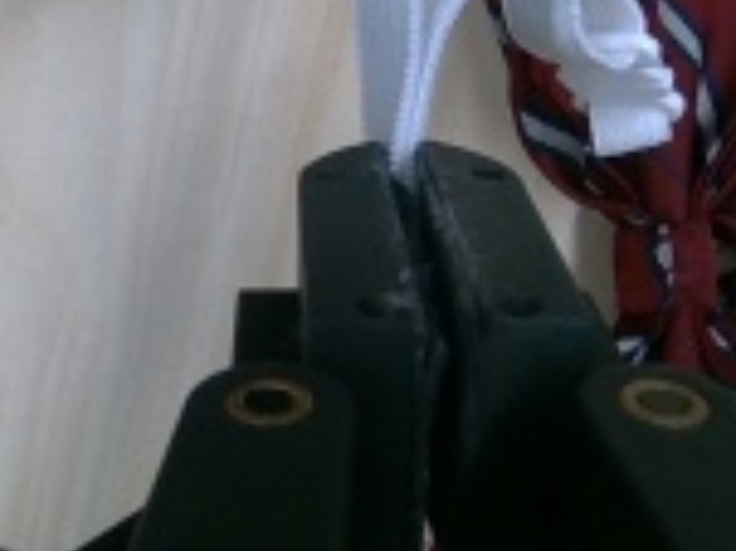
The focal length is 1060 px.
### What is the distance between the camera and the point at (416, 56)? Give it in cm. Round it. Digits only.
11

### Which one is closer up, the point at (163, 255) or the point at (138, 543)?
point at (138, 543)

### How far is the point at (353, 95) located from the point at (138, 543)? Give it in cm. Round it. Digits only.
16

### Depth to the point at (480, 85), please. Give it in cm. Round it. Digits only.
21

### Using depth, how far is the point at (592, 177) from the point at (480, 85)? Give it in cm. Round it. Digits only.
3

### How far off is the point at (592, 177) from whoever took this picture? Give it in cm. Round it. Digits only.
20

